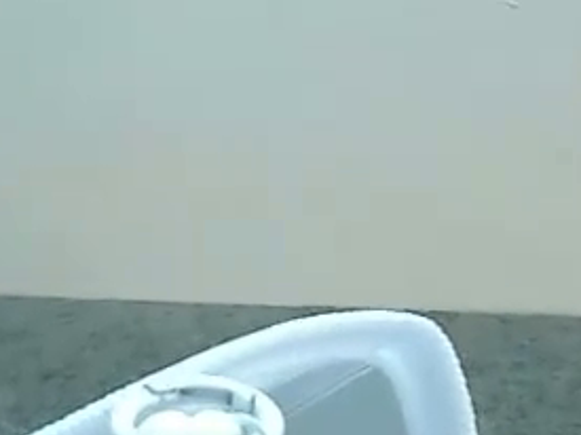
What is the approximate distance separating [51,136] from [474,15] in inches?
7.93

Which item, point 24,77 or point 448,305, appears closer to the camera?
point 24,77

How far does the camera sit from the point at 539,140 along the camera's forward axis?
1.522 ft

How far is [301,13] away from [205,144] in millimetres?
75

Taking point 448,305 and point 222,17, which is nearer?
point 222,17

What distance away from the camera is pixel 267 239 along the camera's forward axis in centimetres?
48.0

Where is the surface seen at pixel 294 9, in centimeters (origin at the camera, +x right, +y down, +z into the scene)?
(0.2, -9.2, 43.3)

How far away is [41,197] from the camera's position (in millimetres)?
465

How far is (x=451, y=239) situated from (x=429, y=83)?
82 millimetres

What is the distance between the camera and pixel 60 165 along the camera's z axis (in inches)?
18.06

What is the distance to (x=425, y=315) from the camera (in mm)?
501

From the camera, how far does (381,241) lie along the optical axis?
483mm

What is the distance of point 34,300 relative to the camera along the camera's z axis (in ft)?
1.687

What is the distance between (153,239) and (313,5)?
5.44 inches

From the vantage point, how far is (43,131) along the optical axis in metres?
0.452

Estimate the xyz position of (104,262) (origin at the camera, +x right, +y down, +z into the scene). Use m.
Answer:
(-0.094, 0.023, 0.480)

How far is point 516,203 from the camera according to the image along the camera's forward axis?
1.568 feet

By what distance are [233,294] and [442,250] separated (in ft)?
0.358

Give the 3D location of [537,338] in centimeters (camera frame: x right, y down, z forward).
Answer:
(13.2, 6.5, 50.9)

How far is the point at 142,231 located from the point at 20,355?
87 mm
